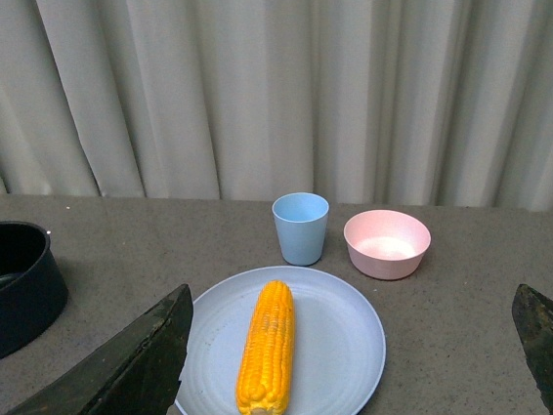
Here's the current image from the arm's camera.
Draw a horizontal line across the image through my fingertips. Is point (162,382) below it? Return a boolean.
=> True.
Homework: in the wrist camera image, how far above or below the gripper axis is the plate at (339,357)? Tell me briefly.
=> 10.9 in down relative to the gripper axis.
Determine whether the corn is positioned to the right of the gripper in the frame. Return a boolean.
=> False
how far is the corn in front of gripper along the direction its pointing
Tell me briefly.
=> Around 5.5 in to go.
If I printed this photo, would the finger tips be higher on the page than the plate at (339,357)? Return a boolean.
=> True.
